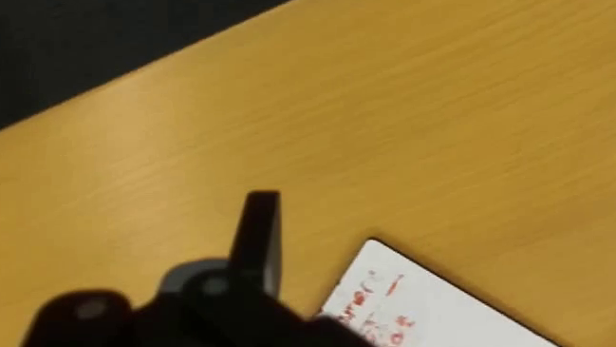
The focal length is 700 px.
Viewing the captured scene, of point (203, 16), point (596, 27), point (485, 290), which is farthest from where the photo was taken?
point (203, 16)

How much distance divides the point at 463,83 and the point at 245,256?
1.190ft

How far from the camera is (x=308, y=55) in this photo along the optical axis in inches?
18.64

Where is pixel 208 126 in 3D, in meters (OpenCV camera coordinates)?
(-0.071, -0.034, 0.501)

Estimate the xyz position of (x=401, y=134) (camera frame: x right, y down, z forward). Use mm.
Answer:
(65, -27, 483)

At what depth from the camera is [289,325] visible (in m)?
0.10

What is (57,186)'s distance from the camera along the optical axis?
531 millimetres

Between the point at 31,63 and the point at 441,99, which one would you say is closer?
the point at 441,99

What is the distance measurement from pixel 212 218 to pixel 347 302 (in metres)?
0.12

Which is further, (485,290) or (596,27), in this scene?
(485,290)

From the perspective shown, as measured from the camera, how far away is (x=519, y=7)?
443 mm

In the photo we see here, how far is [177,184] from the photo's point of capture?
0.52 meters

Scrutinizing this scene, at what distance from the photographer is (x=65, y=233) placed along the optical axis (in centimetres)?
54.3

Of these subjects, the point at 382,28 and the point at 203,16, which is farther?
the point at 203,16

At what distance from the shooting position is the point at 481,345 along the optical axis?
20.52 inches

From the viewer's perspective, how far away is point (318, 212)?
1.679 feet

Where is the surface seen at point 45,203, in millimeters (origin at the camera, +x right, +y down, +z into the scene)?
(-198, 22, 537)

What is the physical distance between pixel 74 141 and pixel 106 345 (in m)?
0.44

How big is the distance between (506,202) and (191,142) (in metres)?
0.23

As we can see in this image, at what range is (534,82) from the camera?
457 millimetres

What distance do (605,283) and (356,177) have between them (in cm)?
19.4

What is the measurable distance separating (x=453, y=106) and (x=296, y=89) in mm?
109

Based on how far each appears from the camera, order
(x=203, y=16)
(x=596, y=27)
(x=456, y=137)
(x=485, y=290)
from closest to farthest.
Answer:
(x=596, y=27), (x=456, y=137), (x=485, y=290), (x=203, y=16)
